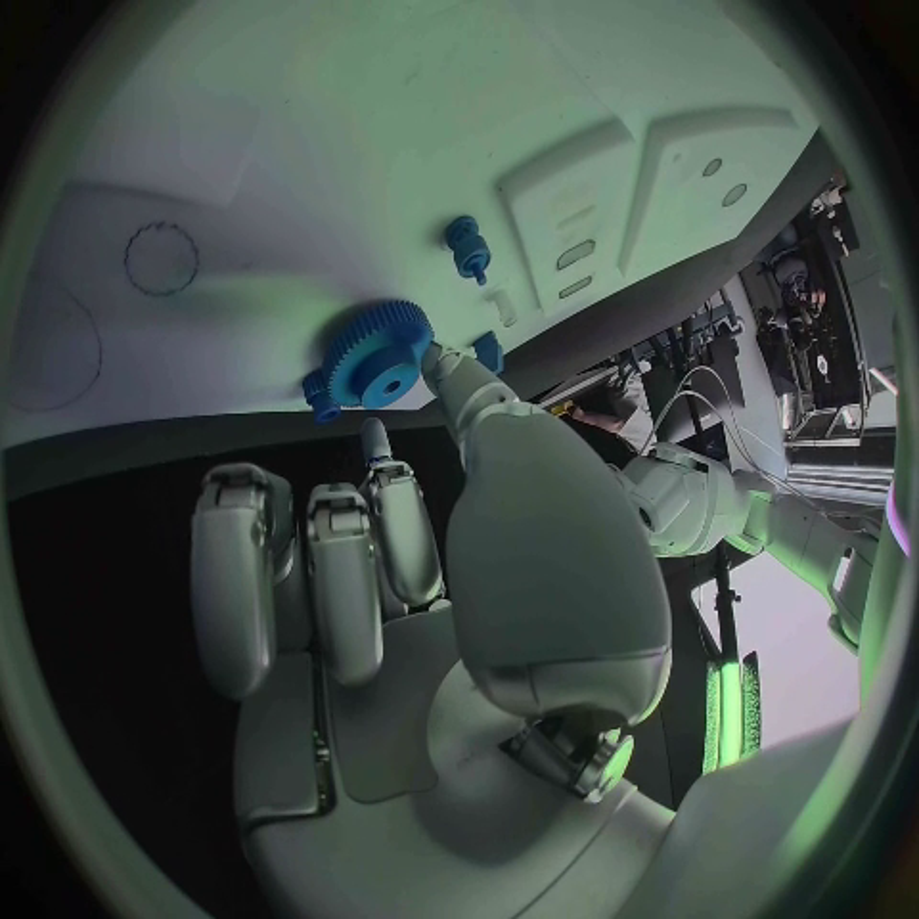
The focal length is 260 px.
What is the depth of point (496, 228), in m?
0.09
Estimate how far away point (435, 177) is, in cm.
6.1
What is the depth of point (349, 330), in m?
0.10
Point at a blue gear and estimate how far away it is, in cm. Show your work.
Pixel: (372, 362)
Edges: (334, 401), (423, 312)
Apparent size = √((423 − 334)² + (401 − 312)²) = 126 px
Physical size ≈ 5.9 cm
Depth = focal length × physical size ÷ apparent size = 260 × 5.9 ÷ 126 = 12.2 cm
